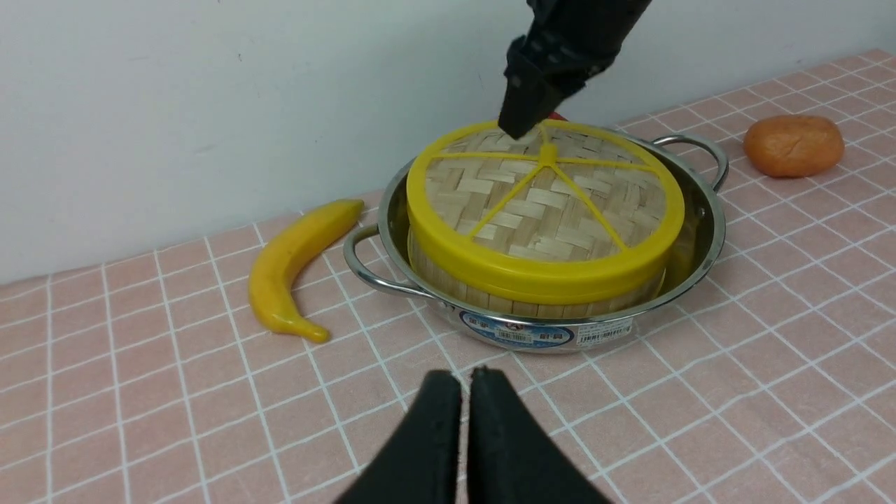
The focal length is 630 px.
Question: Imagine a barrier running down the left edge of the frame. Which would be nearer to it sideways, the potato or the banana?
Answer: The banana.

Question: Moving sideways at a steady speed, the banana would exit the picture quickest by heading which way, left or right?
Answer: Left.

